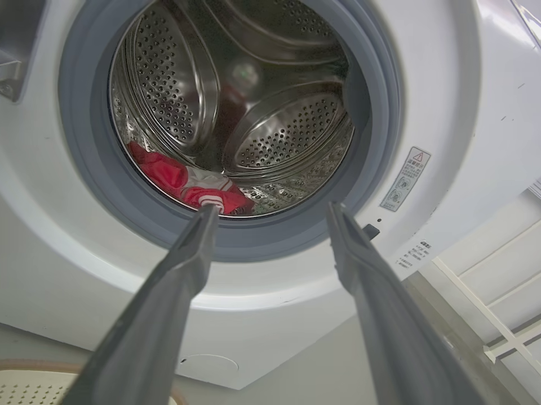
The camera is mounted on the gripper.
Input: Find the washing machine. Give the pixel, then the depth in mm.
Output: (x=4, y=225), 311 millimetres
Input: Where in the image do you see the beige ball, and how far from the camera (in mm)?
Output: not visible
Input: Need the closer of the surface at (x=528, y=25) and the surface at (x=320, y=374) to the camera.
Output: the surface at (x=528, y=25)
